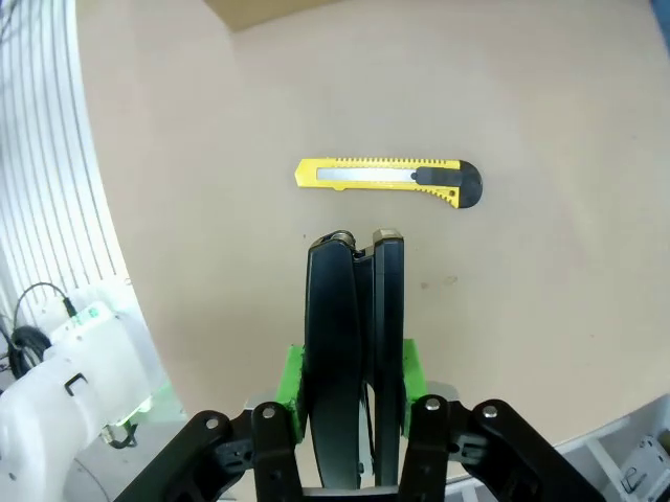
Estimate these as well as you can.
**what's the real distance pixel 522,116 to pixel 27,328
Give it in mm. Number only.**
786

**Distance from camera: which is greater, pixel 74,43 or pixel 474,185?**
pixel 74,43

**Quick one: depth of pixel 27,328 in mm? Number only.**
510

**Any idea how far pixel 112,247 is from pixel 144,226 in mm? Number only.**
204

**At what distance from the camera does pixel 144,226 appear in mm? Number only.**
318

